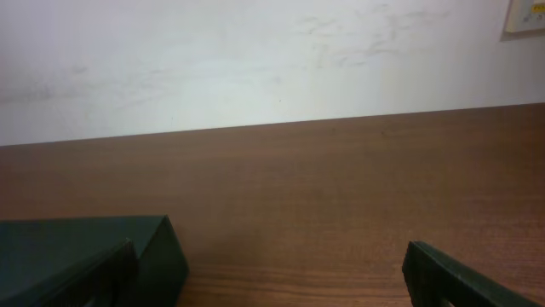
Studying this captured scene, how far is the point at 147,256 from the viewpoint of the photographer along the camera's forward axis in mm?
237

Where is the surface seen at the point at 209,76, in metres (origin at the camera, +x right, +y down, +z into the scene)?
(-0.135, -0.169, 0.613)

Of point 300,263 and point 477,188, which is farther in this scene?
point 477,188

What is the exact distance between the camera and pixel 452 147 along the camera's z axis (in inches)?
17.76

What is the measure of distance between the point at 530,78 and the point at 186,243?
684 mm

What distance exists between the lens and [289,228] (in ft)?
1.12

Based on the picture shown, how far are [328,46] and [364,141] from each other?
20.4cm

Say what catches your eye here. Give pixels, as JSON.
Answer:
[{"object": "container", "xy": [94, 247]}]

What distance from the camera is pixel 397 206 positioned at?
1.138ft

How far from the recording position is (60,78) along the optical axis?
0.66m

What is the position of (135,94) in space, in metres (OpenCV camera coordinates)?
(-0.320, -0.139, 0.657)

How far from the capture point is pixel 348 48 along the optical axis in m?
0.55

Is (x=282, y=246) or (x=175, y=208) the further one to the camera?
(x=175, y=208)

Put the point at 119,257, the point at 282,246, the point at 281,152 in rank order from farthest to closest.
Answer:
the point at 281,152
the point at 282,246
the point at 119,257

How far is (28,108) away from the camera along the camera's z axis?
714 mm

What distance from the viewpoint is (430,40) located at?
1.713ft

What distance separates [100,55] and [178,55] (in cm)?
18.4

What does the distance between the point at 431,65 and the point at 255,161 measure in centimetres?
39.6
